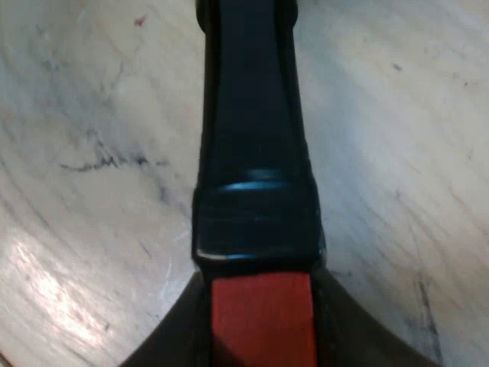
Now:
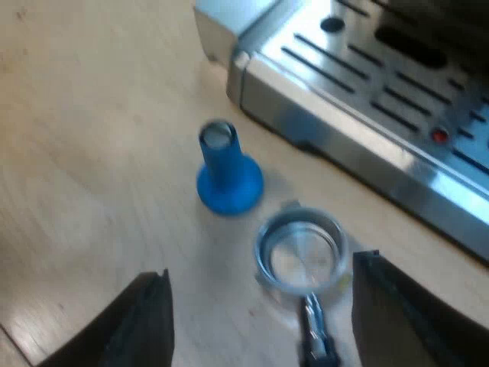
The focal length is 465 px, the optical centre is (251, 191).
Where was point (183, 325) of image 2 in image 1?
[26, 44]
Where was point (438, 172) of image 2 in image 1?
out of view
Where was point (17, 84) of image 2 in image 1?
out of view
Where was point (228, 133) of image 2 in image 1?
out of view
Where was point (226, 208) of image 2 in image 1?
out of view
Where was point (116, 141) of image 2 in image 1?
out of view
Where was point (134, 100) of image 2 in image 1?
out of view
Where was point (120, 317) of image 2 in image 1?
on the gripper
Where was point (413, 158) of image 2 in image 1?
out of view
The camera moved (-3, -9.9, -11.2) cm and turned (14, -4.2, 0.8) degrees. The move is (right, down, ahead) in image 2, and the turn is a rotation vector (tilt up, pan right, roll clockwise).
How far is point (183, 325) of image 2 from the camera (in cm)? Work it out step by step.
Same point in image 1: (26, 44)
Lens distortion: small
Without the rotation = (26, 44) rotated by (-14, 4.2, -0.8) degrees = (74, 167)
Shift in y = 167 - 325 = -158 px
Pixels from centre = 167 - 191 = -24 px
Depth = (focal length * move down - pixels from centre * move ahead) / shift = (465 * (-9.9) - (-24) * (-11.2)) / (-158) = (-4603.5 - 268.8) / (-158) = -4872.3 / (-158) = 30.8 cm
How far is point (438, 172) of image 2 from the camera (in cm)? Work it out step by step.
Same point in image 1: out of view, so can't triangulate
Depth ≈ 29.0 cm
